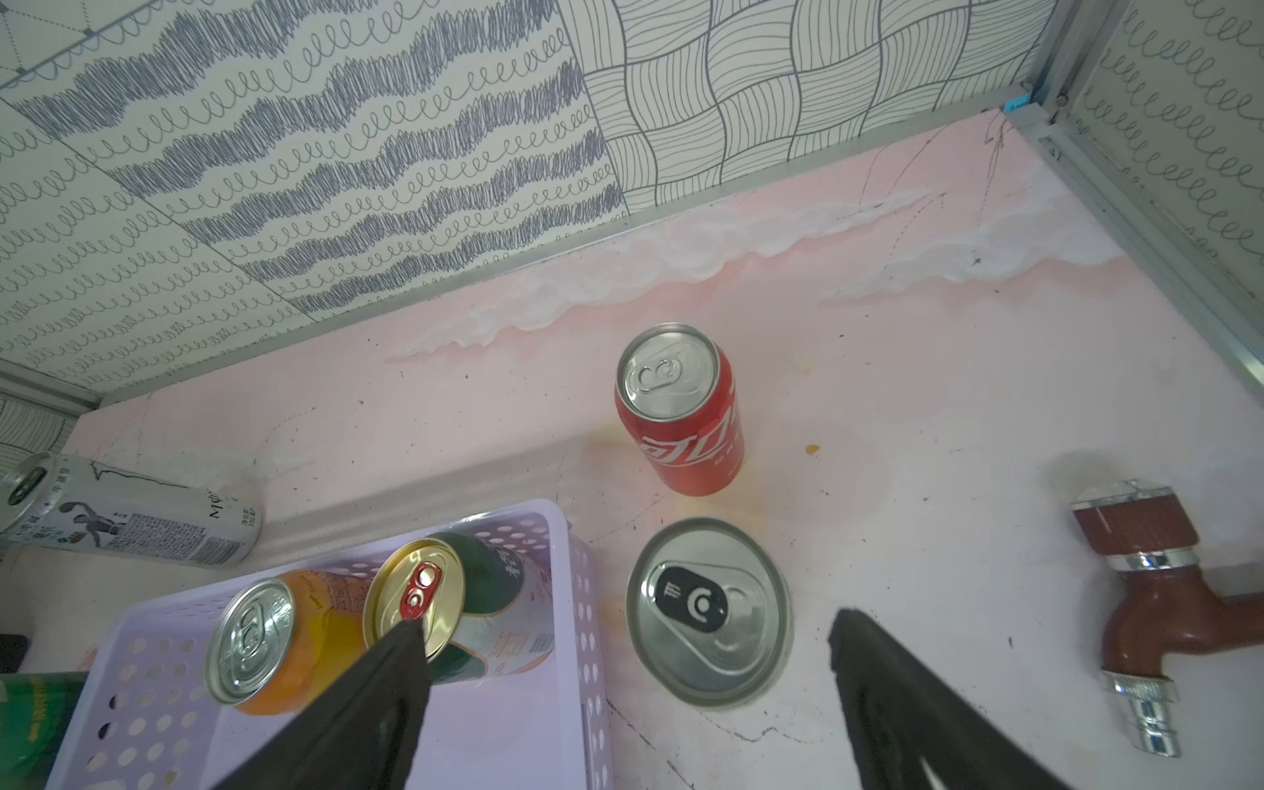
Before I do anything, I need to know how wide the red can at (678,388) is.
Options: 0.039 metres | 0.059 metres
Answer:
0.059 metres
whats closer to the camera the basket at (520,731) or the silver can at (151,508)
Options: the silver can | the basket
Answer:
the basket
